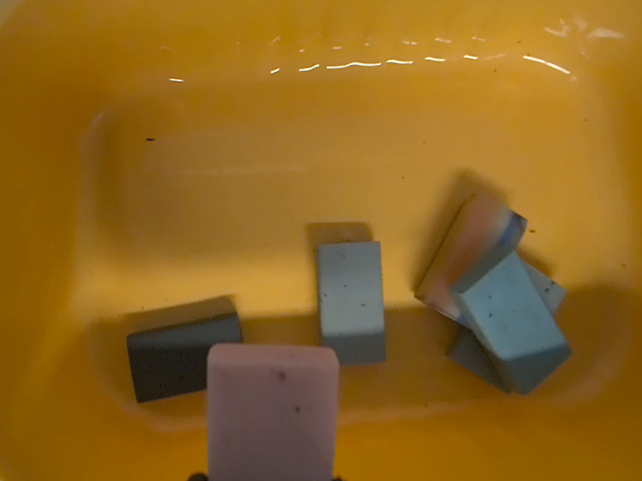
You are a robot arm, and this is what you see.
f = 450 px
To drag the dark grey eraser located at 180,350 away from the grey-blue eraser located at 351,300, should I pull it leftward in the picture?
Yes
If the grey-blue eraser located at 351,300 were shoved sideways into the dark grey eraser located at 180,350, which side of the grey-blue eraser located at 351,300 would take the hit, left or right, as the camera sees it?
Left
